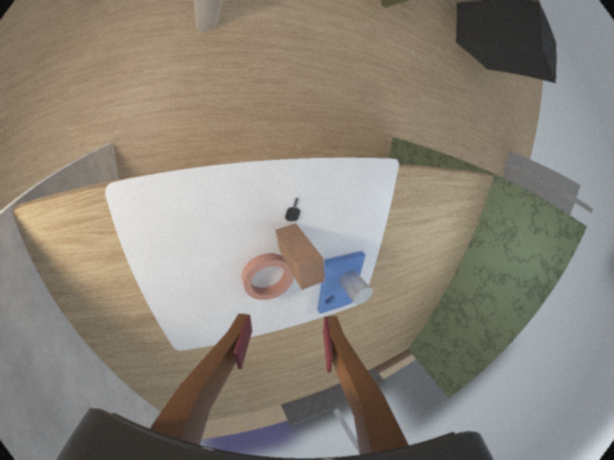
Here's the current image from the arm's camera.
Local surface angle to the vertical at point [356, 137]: 90 degrees
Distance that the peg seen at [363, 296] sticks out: 7 cm
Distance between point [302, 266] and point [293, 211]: 12 cm
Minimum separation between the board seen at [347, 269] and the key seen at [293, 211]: 13 cm
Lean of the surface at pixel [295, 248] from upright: 0 degrees
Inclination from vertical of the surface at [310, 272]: 90 degrees
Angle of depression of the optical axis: 51 degrees
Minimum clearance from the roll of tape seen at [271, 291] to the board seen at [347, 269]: 8 cm
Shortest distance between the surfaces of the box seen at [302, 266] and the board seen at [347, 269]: 8 cm
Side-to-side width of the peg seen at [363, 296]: 5 cm
